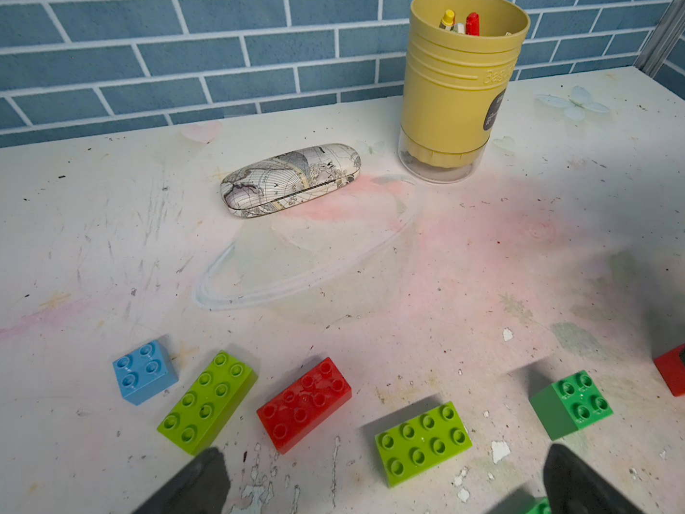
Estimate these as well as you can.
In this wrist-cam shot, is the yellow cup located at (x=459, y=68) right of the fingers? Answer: yes
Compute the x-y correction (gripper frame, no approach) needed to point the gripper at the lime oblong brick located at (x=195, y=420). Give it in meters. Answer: 0.134 m to the left and 0.109 m down
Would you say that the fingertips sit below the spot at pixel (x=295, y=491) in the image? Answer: no
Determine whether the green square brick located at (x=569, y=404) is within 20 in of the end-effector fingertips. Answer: yes
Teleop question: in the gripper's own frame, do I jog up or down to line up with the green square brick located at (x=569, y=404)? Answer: down
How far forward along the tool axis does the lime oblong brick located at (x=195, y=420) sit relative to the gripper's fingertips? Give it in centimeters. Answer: ~9.8 cm
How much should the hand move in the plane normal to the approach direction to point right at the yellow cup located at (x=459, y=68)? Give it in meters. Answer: 0.070 m to the right and 0.104 m up
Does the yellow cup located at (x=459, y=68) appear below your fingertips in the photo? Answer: no
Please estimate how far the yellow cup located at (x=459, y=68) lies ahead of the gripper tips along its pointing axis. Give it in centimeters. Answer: ~28.2 cm
